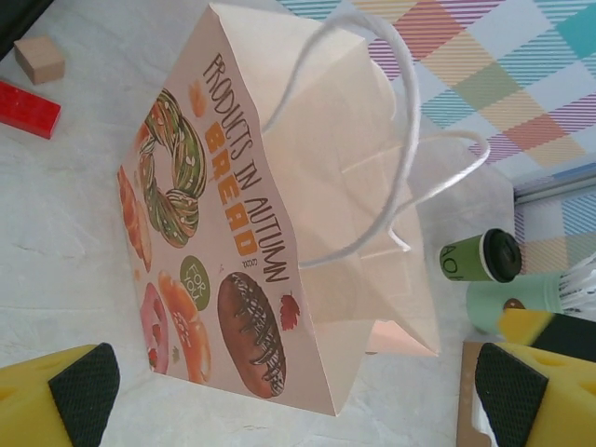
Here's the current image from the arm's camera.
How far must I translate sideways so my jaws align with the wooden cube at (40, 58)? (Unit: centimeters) Left 24.2 cm
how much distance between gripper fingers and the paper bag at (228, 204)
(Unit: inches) 5.2 in
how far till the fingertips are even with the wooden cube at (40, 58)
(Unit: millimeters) 314 mm
